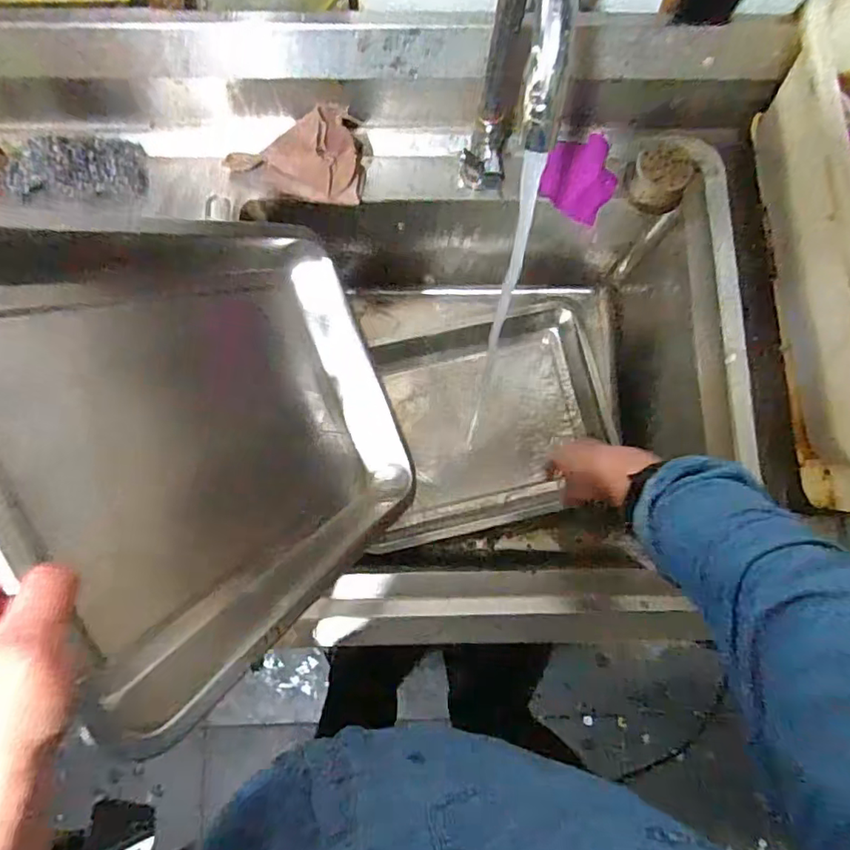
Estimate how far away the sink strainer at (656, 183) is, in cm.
63.8
